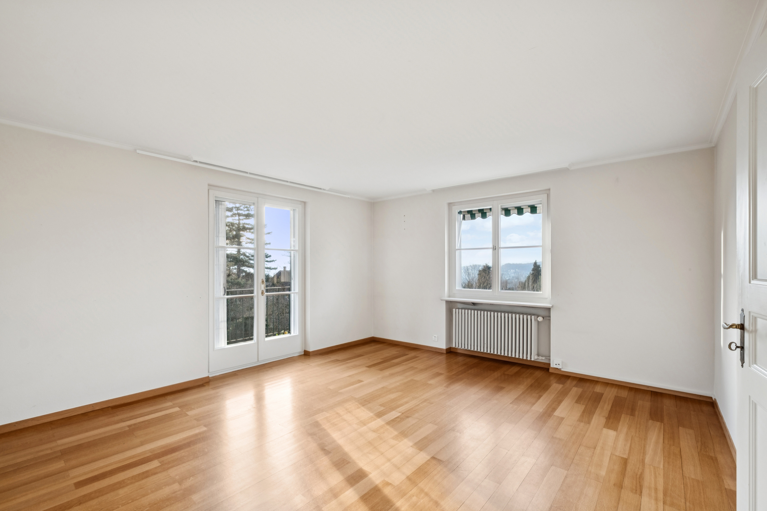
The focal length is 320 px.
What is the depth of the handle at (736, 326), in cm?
118.7
